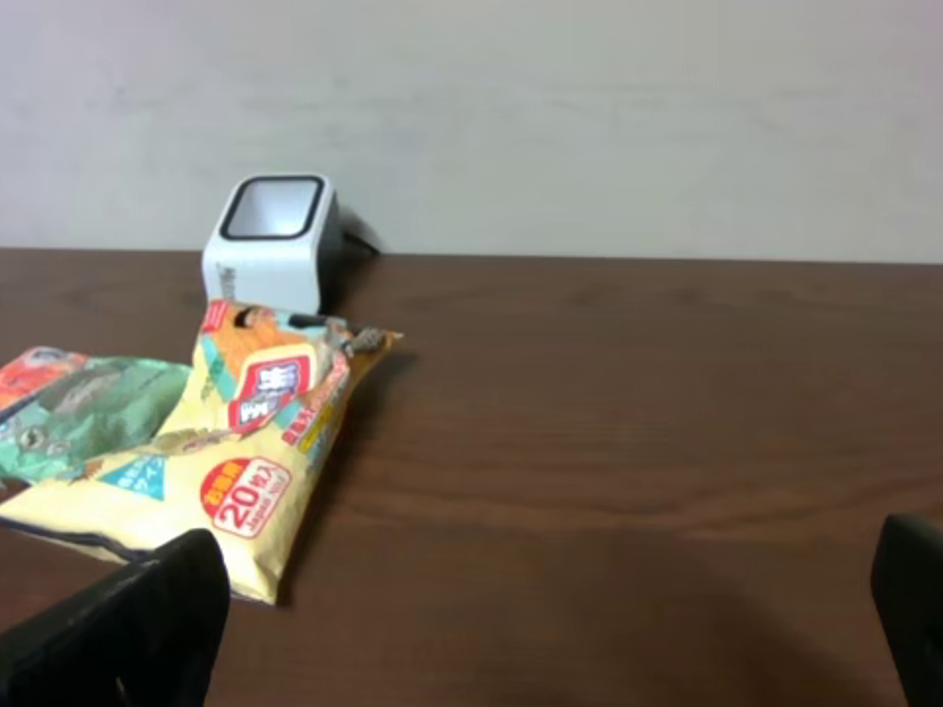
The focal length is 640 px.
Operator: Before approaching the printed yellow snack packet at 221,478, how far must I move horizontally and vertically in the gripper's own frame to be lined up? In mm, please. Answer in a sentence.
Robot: The sideways and vertical offset from the gripper's axis to the printed yellow snack packet at 221,478 is 145mm left and 102mm down.
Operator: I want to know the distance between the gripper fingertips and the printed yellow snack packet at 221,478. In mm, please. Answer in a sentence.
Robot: The printed yellow snack packet at 221,478 sits 242mm from the gripper's fingertips.
